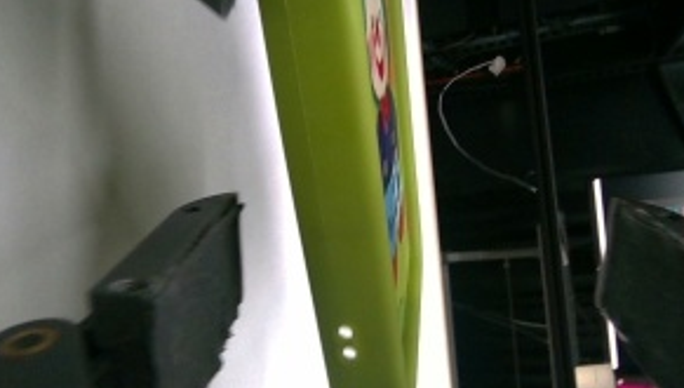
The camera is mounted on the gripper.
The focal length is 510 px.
1. Is the point at (85, 226) farther from the camera than the point at (480, 292)? Write 1 for yes and 0 for no.
0
2. what is the distance from camera to the point at (645, 123) minus the distance to the point at (205, 337)
Measure in centimetres. Reply in plain English.
It's 96.7 cm farther away.
3. Work out whether the point at (586, 151) or the point at (15, 125) is the more distant one. Reply in plain English.
That's the point at (586, 151).
4. How far is the point at (607, 27) from me, looking through this camera (centimetres)? Reply in plain English.
105.0 cm or so.
